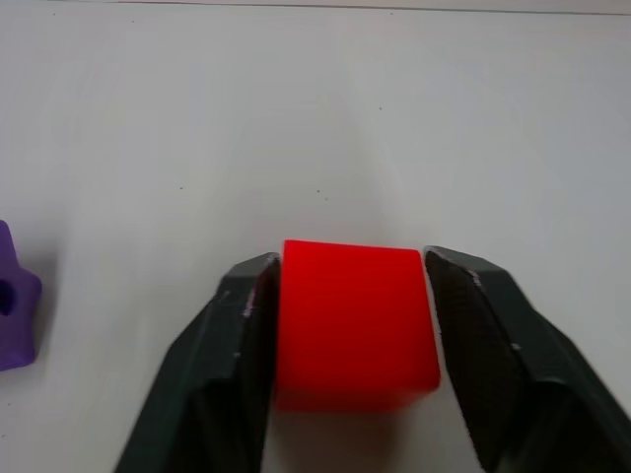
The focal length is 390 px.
The segment joining the red block seen at <356, 325> and the point at <3, 383> has a length of 0.086 m.
The depth of the point at <3, 383> is 0.091 m.
The estimated depth of the red block seen at <356, 325> from the camera is 0.081 m.
Of the point at <380, 458> and the point at <180, 235>, the one in front from the camera's view is the point at <380, 458>.
The point at <126, 320> and the point at <380, 458> sit about 0.073 m from each other.
